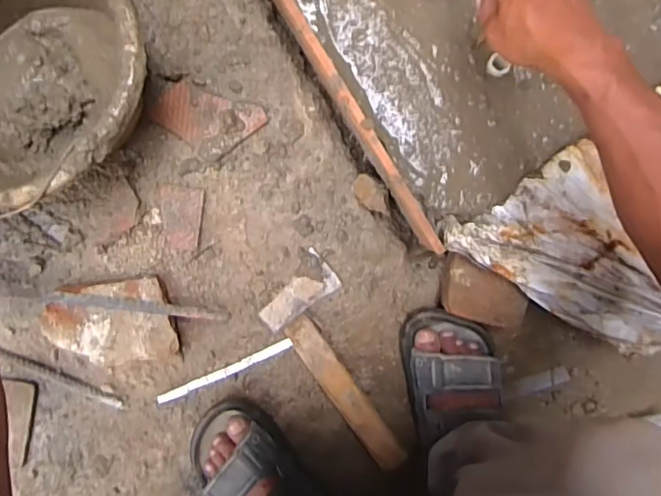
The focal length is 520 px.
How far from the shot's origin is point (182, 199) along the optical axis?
0.600 m

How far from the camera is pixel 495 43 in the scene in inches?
16.75

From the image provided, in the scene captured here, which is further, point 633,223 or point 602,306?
point 602,306

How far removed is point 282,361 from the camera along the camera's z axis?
25.27 inches

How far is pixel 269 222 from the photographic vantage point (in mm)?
621

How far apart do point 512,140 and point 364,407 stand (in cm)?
35.3

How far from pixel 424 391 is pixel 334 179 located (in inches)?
10.60

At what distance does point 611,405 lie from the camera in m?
0.675

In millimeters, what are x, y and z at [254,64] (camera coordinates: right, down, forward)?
(-86, -207, 589)

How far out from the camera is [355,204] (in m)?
0.625

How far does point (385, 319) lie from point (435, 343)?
0.221 feet

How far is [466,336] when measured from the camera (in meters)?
0.633

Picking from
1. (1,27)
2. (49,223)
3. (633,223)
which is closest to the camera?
(633,223)

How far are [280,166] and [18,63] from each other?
0.970ft

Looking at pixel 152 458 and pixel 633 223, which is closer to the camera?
pixel 633 223

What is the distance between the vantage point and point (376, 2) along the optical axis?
1.805ft

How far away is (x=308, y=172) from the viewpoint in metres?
0.612

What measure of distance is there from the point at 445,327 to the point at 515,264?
4.76 inches

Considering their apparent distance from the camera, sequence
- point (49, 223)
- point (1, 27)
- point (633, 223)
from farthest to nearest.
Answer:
point (49, 223) > point (1, 27) > point (633, 223)

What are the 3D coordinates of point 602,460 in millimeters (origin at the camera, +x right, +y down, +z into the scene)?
(144, 113, 276)

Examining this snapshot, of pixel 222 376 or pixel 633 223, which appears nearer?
pixel 633 223

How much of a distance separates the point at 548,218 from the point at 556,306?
100 mm

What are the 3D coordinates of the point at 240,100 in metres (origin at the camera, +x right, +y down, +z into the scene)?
(-0.103, -0.169, 0.595)
